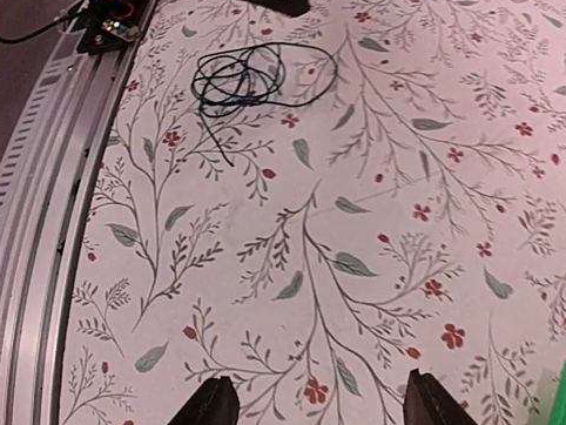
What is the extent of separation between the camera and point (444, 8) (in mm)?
390

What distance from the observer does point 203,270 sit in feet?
0.914

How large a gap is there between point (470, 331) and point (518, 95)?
231mm

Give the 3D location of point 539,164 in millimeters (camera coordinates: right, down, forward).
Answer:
(216, -38, 288)

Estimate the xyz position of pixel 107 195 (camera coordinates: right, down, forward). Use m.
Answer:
(-0.148, -0.013, 0.316)

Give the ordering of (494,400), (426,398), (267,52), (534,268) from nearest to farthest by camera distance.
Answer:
(426,398) → (494,400) → (534,268) → (267,52)

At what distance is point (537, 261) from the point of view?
9.94 inches

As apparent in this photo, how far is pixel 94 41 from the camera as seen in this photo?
0.402 metres

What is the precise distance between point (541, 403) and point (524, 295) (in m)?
0.079

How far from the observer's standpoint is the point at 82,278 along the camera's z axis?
28.4 centimetres

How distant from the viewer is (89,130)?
1.157 ft

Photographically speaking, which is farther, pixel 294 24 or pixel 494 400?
pixel 294 24

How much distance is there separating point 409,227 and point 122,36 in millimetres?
360

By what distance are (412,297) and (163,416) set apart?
0.184 meters

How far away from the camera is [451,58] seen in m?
0.351

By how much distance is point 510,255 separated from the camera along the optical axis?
25.8cm

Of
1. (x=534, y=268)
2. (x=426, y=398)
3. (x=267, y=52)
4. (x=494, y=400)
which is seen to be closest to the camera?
(x=426, y=398)

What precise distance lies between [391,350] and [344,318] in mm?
37

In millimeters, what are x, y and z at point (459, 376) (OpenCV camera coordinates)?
(112, 107, 226)

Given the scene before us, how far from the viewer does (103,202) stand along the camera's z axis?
31.3 centimetres

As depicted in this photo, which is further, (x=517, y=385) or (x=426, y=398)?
(x=517, y=385)

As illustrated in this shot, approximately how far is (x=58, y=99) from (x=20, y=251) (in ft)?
0.578

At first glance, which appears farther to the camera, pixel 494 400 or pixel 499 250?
pixel 499 250
